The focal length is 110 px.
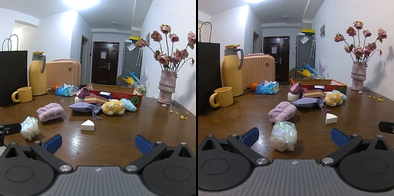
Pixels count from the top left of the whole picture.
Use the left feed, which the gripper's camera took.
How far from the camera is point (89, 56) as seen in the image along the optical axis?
4.70 metres

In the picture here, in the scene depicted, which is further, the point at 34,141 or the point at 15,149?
the point at 34,141

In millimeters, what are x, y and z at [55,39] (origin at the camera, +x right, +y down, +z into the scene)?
(-1258, -1786, 2895)

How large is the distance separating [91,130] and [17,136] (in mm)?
253

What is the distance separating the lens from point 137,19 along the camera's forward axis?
104.21 inches

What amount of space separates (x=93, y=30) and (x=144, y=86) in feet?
12.36

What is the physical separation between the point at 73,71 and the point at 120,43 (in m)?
4.60

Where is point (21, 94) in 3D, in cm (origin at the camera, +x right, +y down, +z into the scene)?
(-45.3, -3.2, 55.5)

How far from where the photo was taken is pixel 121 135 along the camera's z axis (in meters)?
0.34

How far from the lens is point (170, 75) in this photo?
2.161 ft

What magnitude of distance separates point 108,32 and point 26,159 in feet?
17.84

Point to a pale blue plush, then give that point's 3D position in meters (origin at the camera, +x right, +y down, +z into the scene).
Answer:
(127,104), at (0.145, 0.031, 0.530)

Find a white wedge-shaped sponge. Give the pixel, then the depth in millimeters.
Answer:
[88,125], 353 millimeters

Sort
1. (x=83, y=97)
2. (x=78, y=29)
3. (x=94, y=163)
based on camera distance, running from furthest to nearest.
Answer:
(x=78, y=29) > (x=83, y=97) > (x=94, y=163)

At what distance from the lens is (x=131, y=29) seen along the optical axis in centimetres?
343.6

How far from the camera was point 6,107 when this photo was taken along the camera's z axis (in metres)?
0.48

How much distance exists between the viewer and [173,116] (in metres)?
0.52

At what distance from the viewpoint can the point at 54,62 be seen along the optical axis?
0.83 meters

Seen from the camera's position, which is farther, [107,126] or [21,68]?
[21,68]
